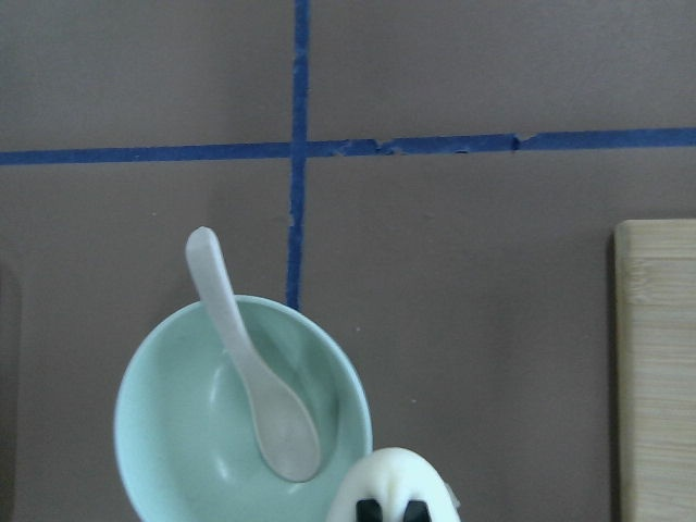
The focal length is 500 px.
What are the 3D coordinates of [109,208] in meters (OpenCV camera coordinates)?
(-0.162, -0.035, 0.340)

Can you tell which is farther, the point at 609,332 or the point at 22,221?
the point at 22,221

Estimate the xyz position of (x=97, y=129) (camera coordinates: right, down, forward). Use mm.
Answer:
(-174, -89, 346)

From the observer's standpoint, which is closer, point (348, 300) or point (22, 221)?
point (348, 300)

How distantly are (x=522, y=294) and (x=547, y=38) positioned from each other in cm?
14.4

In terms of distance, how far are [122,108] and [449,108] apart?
220mm

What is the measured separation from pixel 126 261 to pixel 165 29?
15.9cm

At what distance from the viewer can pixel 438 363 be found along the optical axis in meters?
0.282

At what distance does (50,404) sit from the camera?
340 millimetres

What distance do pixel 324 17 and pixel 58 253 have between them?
23.9cm

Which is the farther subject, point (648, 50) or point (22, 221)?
point (22, 221)

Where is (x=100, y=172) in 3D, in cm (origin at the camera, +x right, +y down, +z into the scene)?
(-17.0, -5.9, 34.3)

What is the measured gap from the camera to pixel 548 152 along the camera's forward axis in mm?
277

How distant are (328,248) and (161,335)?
10.5cm

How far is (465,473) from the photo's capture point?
0.275 m

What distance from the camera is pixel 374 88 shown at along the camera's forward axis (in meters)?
0.303

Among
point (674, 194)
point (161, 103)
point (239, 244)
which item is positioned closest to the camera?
point (674, 194)

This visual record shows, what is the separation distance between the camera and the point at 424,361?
284 millimetres

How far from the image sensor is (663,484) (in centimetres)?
23.7

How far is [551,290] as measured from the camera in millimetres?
271

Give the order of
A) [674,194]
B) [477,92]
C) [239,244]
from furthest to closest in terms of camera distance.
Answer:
[239,244]
[477,92]
[674,194]

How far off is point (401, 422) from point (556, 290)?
0.112 m

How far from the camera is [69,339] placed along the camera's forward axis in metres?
0.340
